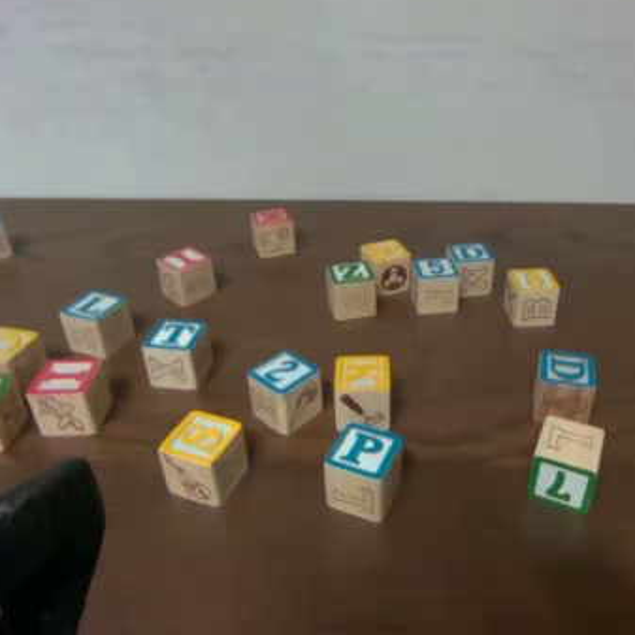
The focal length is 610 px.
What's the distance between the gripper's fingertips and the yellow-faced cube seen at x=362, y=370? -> It's 0.248 meters.
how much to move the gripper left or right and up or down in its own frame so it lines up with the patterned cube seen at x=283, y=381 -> It's 0.065 meters left and 0.111 meters down.
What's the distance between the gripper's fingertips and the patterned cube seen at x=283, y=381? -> It's 0.246 meters.
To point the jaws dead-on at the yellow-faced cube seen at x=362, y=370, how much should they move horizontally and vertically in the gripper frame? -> Move 0.023 meters left and 0.110 meters down.
